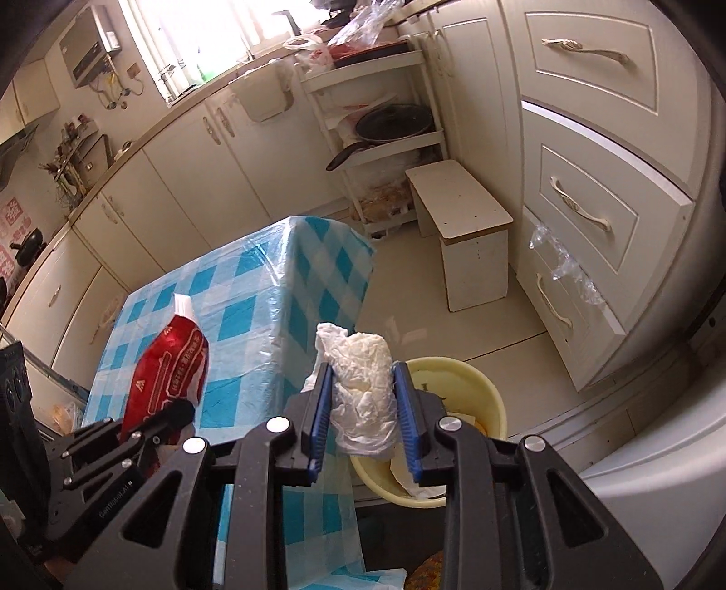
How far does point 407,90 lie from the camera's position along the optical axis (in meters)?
0.779

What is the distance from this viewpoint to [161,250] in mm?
1160

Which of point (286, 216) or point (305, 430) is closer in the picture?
point (305, 430)

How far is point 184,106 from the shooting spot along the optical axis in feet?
2.275

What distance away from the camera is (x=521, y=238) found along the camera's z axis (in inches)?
20.84

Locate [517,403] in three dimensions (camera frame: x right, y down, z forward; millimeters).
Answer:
(342, 221, 526)

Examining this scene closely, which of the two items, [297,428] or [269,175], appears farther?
[269,175]

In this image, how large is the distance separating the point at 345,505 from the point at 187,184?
4.122 ft

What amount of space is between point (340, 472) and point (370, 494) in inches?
8.68

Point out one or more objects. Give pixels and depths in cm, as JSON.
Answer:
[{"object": "bin", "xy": [477, 376], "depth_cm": 35.7}, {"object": "tissue", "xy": [363, 390], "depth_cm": 11.0}]

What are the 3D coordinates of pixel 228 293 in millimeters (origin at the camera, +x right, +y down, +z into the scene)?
(-188, -15, 358)

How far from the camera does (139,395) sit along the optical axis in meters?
0.128

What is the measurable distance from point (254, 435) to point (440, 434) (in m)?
0.053

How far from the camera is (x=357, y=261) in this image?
1.986 ft

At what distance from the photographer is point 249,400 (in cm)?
23.5

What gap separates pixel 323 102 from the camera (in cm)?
78.9

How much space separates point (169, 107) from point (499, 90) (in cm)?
170.3

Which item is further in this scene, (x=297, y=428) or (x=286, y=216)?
(x=286, y=216)
